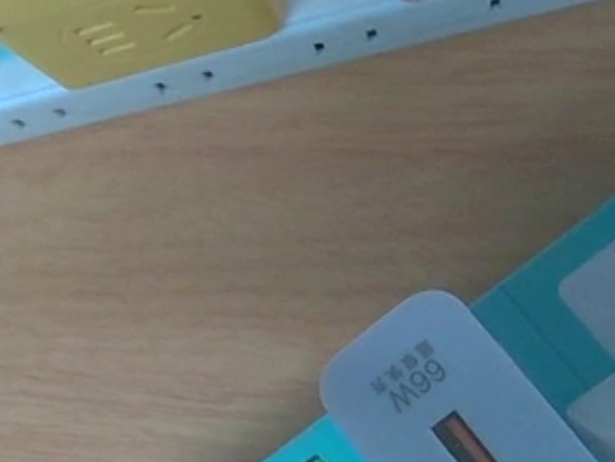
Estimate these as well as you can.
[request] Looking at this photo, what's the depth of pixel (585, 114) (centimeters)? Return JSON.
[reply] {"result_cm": 22.4}
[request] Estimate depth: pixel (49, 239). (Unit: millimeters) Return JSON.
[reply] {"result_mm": 242}
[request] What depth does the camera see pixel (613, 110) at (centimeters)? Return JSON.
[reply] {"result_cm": 22.3}
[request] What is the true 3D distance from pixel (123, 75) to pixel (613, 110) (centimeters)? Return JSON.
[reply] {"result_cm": 11.9}
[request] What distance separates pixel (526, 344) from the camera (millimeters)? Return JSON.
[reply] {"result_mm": 188}
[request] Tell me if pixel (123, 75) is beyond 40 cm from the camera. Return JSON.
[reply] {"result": false}
